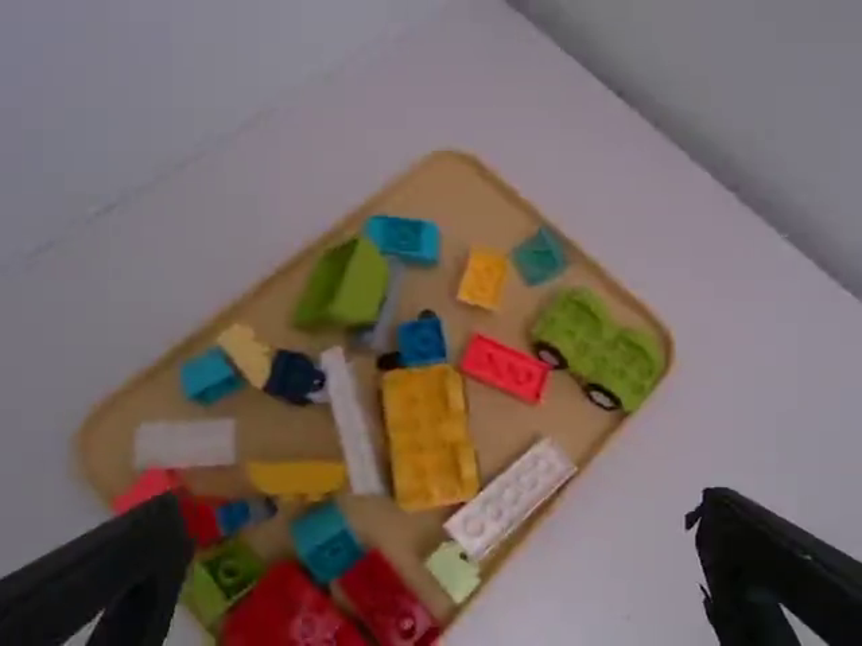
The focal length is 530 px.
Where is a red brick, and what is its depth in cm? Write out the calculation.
Position in the image: (504, 368)
Endpoints: (465, 350), (545, 386)
Span in the image = sqrt((545 - 465)^2 + (386 - 350)^2) = 88 px
Real span ≈ 6.5 cm
Depth = focal length * real span / span in the image = 530 * 6.5 / 88 = 39.1 cm
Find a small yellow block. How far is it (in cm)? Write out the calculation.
Position in the image: (482, 280)
Endpoints: (463, 271), (504, 284)
Span in the image = sqrt((504 - 463)^2 + (284 - 271)^2) = 43 px
Real span ≈ 3.3 cm
Depth = focal length * real span / span in the image = 530 * 3.3 / 43 = 40.7 cm
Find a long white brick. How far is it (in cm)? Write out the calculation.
Position in the image: (511, 495)
Endpoints: (494, 479), (528, 517)
Span in the image = sqrt((528 - 494)^2 + (517 - 479)^2) = 51 px
Real span ≈ 3.4 cm
Depth = focal length * real span / span in the image = 530 * 3.4 / 51 = 35.3 cm
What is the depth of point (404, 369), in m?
0.38
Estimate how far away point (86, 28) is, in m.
0.32
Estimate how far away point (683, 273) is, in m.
0.45
